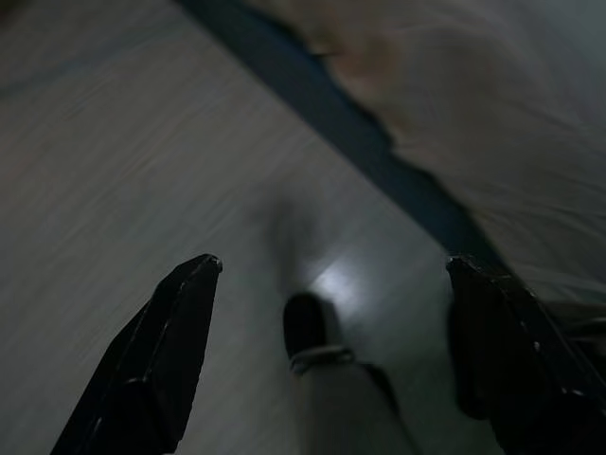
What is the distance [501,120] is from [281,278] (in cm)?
42.7

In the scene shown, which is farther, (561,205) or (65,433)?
(561,205)

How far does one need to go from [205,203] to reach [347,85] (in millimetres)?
329

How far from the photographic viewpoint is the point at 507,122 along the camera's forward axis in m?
0.309

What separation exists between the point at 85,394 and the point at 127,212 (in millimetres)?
658

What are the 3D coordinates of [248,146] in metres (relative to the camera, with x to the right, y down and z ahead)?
(-0.101, -0.140, 0.674)

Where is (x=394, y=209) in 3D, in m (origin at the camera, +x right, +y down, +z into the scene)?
(0.150, -0.028, 0.656)

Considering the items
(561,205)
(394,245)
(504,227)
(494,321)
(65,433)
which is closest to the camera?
(65,433)

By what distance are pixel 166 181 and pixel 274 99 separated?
23.8cm

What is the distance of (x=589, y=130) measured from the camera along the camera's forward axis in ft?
0.874

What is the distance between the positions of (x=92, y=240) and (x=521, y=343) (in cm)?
71.4

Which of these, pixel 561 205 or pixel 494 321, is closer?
pixel 494 321

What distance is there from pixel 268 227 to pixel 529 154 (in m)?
0.426

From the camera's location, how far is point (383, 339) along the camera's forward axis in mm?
631

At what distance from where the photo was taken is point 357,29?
14.17 inches

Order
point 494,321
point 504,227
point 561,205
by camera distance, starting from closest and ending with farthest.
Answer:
point 494,321, point 561,205, point 504,227

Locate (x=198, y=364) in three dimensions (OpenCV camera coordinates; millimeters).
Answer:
(-26, 33, 92)

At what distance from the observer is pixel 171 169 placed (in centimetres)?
67.1

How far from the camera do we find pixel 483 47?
0.278 metres

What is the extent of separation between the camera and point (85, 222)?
66.2cm

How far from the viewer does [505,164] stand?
34.4 centimetres

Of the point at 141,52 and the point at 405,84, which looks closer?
the point at 405,84

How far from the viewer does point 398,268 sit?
647 mm
